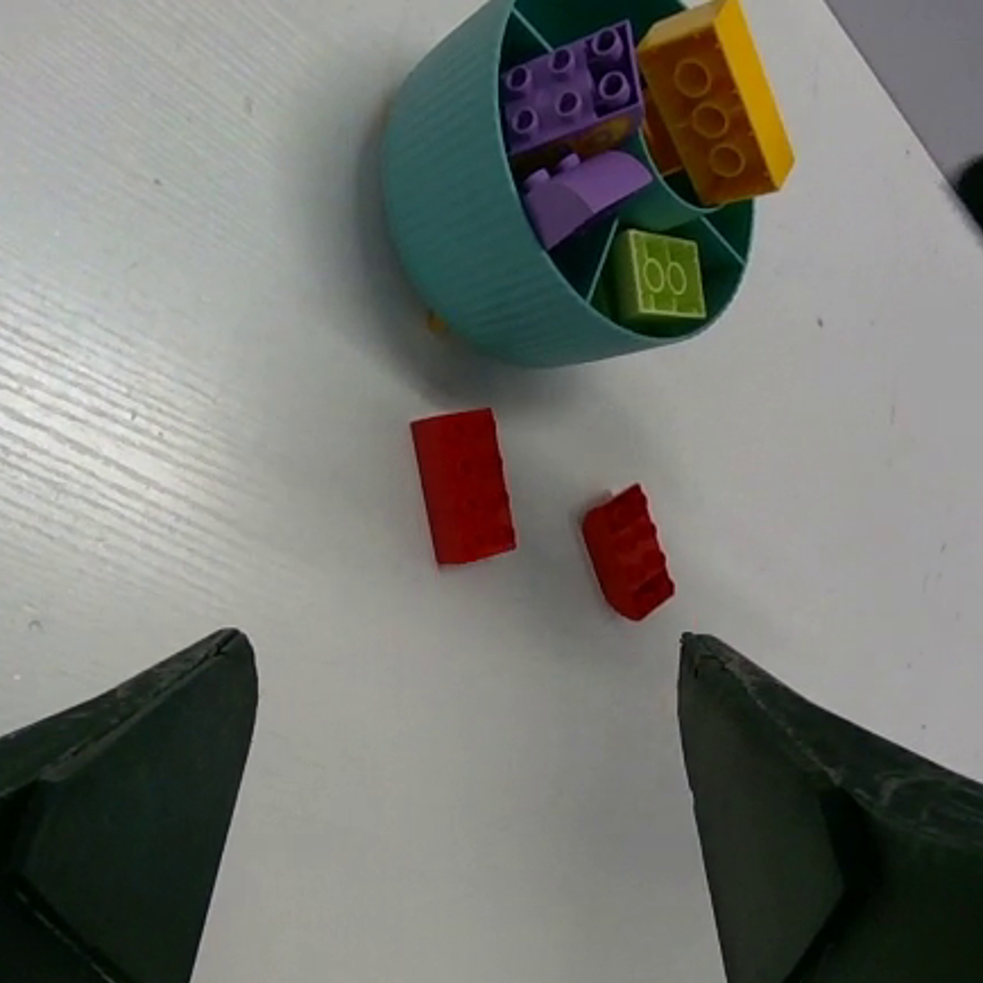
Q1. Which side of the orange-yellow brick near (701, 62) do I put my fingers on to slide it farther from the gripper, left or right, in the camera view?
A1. left

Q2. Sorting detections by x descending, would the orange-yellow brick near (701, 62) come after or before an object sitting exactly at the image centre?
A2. before

